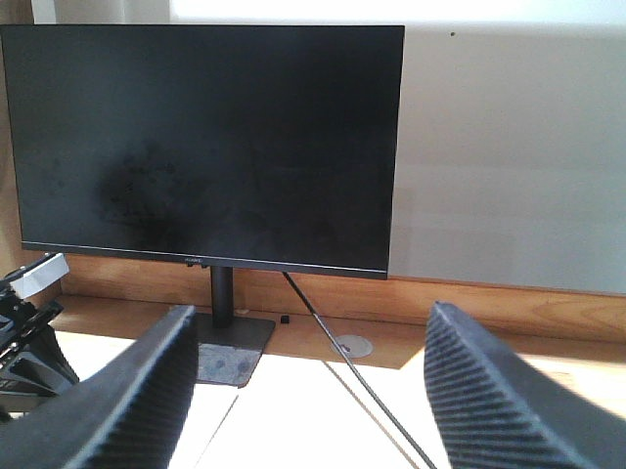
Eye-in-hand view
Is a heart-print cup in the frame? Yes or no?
No.
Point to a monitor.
(205, 146)
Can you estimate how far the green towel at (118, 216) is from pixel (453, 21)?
I don't see a green towel.
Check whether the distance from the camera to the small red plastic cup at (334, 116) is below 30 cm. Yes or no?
The camera can't see the small red plastic cup from here.
